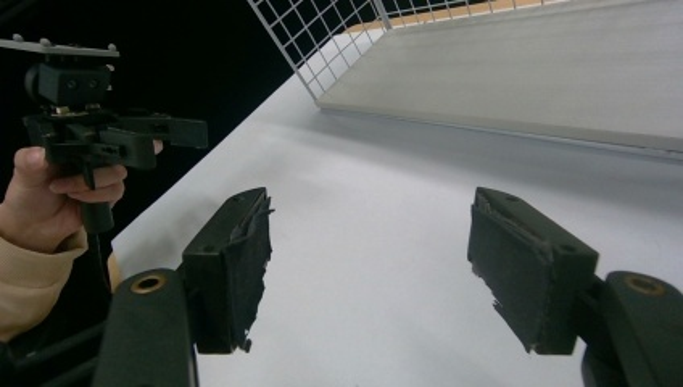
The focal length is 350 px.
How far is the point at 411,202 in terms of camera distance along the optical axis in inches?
10.35

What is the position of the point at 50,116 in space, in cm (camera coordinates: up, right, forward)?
(6.1, -23.4, 28.0)

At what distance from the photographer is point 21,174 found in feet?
0.946

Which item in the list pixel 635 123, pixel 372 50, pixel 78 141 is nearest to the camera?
pixel 635 123

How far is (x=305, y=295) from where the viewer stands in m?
0.256

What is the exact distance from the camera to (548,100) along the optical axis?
23.9 cm

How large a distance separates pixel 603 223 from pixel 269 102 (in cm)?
47.6

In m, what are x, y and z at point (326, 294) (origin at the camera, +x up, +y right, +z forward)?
(-0.071, -0.010, 0.246)

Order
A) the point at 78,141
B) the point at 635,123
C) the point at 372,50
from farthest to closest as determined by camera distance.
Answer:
the point at 372,50 → the point at 78,141 → the point at 635,123

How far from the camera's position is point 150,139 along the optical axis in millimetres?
250

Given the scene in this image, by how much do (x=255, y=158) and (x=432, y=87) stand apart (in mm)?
239

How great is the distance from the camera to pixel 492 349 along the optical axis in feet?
0.558

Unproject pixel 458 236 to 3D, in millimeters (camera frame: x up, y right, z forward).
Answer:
(-27, 75, 222)

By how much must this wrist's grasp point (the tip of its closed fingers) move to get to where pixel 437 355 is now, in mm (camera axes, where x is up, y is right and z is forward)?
(-78, 41, 69)

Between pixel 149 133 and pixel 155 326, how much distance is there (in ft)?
0.960

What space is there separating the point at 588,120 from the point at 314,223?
210 millimetres

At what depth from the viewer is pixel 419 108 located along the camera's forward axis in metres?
0.312

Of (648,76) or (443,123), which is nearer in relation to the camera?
(648,76)

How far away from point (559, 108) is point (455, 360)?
0.173 metres

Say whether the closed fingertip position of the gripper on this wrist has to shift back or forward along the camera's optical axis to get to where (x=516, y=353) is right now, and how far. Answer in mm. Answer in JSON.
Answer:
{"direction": "forward", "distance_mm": 51}

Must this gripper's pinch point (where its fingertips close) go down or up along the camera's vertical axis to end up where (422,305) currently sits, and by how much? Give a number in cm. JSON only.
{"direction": "down", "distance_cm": 5.9}

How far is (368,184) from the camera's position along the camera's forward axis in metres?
0.302

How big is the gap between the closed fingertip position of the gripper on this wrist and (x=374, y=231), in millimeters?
152

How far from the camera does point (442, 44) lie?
369mm

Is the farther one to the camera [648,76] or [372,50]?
[372,50]

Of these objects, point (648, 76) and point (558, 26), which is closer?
point (648, 76)

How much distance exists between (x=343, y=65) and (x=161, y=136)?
0.945ft
